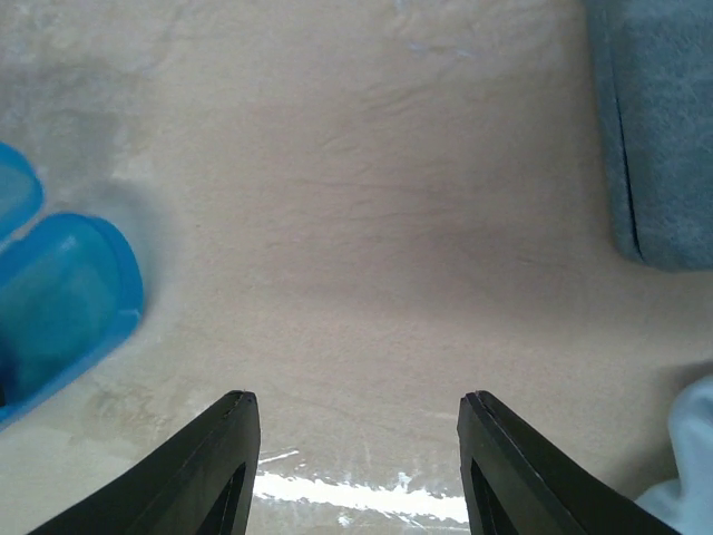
Input: How far apart are the worktop at (x=367, y=201) and the spot at (x=262, y=365) in real space, point to point? Use cm. Roughly is fine.
Output: Close to 8 centimeters.
Input: How far would I have to move to get from the spot at (x=372, y=146) to the spot at (x=319, y=57) in a straight line? Use cm. Roughly is fine.
Output: 4 centimeters or so.
Input: I want to know how far the worktop at (x=367, y=201) is from the camera. Use cm. Roughly is fine.
Output: It's 16 centimeters away.
Input: Along the viewing direction, how far away is the spot at (x=262, y=365)? Use cm. Roughly is fine.
Output: About 17 centimeters from the camera.
Input: What's farther from the viewpoint: the spot at (x=372, y=146) or the spot at (x=492, y=444)?
Output: Looks like the spot at (x=372, y=146).
